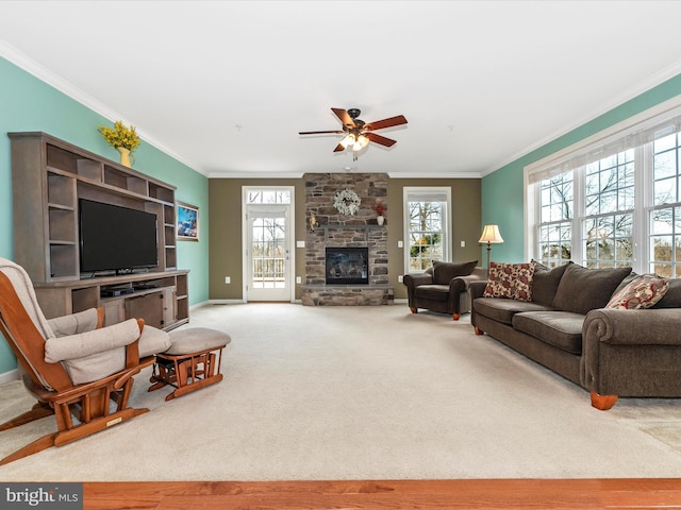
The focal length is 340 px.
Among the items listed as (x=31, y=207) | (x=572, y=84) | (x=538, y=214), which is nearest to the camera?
(x=31, y=207)

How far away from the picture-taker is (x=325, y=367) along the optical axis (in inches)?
116

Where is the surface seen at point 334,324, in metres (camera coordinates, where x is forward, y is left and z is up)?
(4.68, 0.08, -0.97)

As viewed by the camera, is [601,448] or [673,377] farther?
[673,377]

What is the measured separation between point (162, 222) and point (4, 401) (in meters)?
2.54

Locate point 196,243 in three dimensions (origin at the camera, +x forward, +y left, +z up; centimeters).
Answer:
(615, 263, 20)

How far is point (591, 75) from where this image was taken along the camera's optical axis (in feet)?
10.0

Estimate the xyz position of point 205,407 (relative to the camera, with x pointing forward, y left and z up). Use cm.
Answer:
(216, 86, -98)

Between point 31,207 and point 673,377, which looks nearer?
point 673,377

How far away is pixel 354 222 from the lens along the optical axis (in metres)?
6.75

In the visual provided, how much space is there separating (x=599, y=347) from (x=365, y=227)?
16.0ft

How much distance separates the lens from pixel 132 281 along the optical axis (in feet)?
11.6

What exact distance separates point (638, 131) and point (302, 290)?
5181 mm

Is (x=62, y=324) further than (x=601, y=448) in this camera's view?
Yes

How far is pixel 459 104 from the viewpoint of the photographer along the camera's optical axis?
3646mm

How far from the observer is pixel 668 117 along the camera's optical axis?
9.91 ft

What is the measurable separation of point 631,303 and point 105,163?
458 cm

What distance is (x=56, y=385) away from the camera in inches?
67.1

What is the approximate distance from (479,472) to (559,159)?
4365mm

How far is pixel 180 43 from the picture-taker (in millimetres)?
2527

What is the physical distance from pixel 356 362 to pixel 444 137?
334cm

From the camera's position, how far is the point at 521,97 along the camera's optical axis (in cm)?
348

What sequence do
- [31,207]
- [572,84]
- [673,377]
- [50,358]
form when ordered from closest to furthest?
[50,358] < [673,377] < [31,207] < [572,84]
